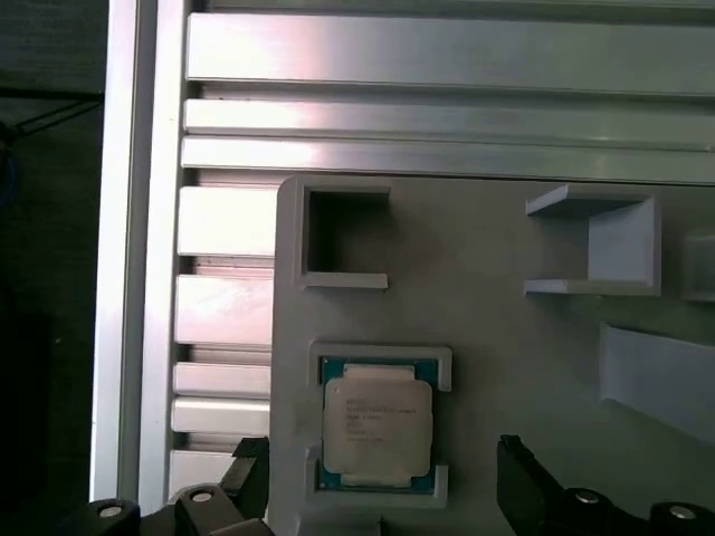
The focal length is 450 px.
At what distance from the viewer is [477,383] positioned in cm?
18.9

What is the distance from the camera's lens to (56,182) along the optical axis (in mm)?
1067

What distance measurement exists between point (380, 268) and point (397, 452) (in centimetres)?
7.5

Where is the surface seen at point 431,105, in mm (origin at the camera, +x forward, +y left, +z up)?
(199, -34, 75)

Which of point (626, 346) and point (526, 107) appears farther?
point (526, 107)

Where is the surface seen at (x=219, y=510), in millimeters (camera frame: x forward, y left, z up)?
(92, 28, -50)

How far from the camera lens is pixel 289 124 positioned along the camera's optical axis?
20.0cm

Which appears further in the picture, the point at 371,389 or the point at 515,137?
the point at 515,137

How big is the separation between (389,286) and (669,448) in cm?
13.9

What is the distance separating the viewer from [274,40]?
0.656 feet

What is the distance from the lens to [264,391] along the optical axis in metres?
0.20

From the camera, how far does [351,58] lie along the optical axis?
19.9 centimetres

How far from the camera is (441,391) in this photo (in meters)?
0.19

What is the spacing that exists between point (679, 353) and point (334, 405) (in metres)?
0.12

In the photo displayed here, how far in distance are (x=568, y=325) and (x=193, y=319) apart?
16.4 centimetres

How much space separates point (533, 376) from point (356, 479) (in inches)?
3.38

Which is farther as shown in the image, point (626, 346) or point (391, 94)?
point (391, 94)

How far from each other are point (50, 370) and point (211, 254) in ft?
3.63

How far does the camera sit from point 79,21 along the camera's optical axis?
108.7 centimetres

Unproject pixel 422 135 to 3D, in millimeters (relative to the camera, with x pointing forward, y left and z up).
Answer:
(199, -30, 62)

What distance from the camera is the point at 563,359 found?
189mm
